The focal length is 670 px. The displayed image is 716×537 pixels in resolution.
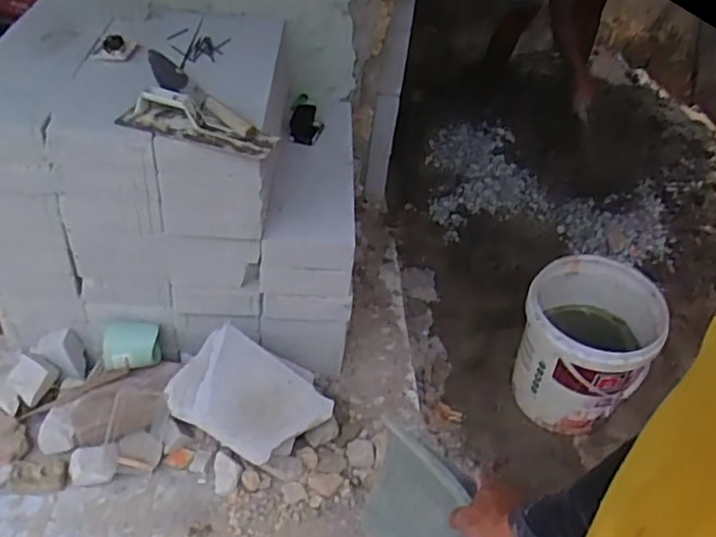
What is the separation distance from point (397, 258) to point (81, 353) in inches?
39.85

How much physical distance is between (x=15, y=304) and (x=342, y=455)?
816 mm

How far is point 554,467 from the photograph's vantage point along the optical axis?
1720 millimetres

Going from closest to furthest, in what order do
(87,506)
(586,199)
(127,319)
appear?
1. (87,506)
2. (127,319)
3. (586,199)

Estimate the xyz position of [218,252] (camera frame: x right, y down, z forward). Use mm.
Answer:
(-299, -34, 1435)

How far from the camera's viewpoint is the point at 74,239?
4.585 ft

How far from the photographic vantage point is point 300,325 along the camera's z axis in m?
1.595

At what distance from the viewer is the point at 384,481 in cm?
107.4

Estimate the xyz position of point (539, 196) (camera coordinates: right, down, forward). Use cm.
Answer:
(68.3, -27.0, 253.7)

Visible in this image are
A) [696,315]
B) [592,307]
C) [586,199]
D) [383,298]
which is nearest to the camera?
[592,307]

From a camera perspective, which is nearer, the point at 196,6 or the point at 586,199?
the point at 196,6

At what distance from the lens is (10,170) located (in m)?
1.246

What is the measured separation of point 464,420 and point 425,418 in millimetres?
119

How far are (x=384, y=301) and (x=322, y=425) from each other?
1.907 ft

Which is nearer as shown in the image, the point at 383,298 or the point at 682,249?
the point at 383,298

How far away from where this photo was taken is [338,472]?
1.526 metres

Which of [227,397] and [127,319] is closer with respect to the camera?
[227,397]

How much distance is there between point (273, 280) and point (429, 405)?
1.891ft

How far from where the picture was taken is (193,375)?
1441 millimetres

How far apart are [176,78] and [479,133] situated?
1.774 metres

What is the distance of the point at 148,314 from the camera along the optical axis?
1.568m

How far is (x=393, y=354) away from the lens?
6.100 ft

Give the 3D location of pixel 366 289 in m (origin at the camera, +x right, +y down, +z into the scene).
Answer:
(0.026, 0.064, 2.046)
